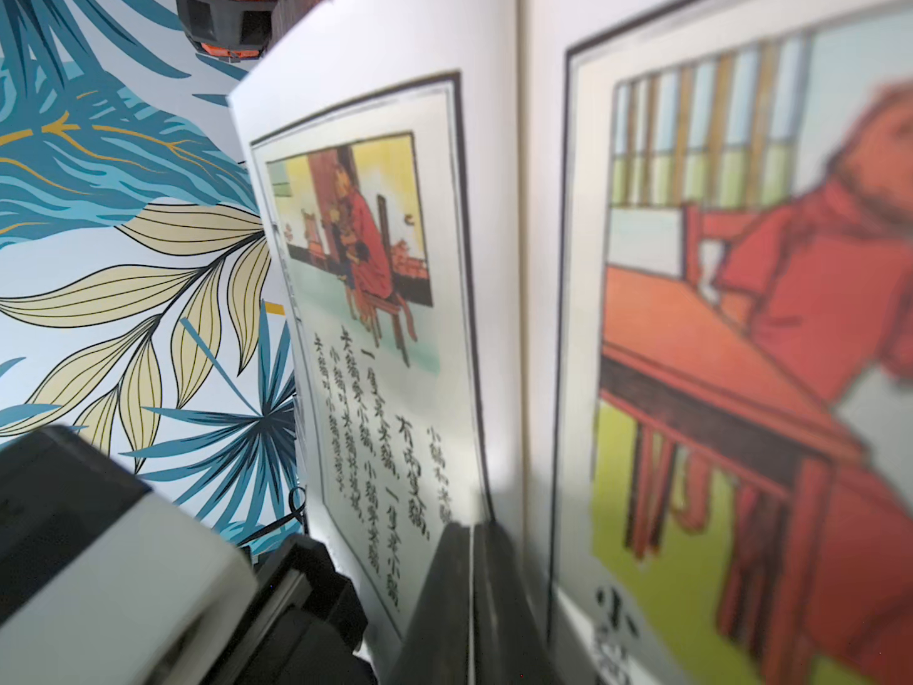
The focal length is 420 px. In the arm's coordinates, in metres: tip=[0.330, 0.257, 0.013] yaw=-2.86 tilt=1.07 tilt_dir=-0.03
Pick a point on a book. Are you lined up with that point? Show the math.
Book: at (670, 200)
Where the gripper would land if lowered straight down: (488, 537)
Offset right in the picture ≈ 0.037 m
Offset up in the picture ≈ 0.070 m
Picture right, in the arm's axes = (cos(yaw), sin(yaw)) = (cos(-2.86), sin(-2.86)) = (-0.961, -0.278)
Picture up, in the arm's axes = (-sin(yaw), cos(yaw)) = (0.278, -0.961)
Move = offset right × picture right + offset up × picture up = 0.037 × (-0.961, -0.278) + 0.070 × (0.278, -0.961) = (-0.016, -0.078) m
Target = tip + move = (0.330, 0.257) + (-0.016, -0.078) = (0.314, 0.179) m
Distance to move = √((-0.016)² + (-0.078)²) = 0.080 m
Lined up (within 0.02 m)? 0.080 ≥ 0.02, so no
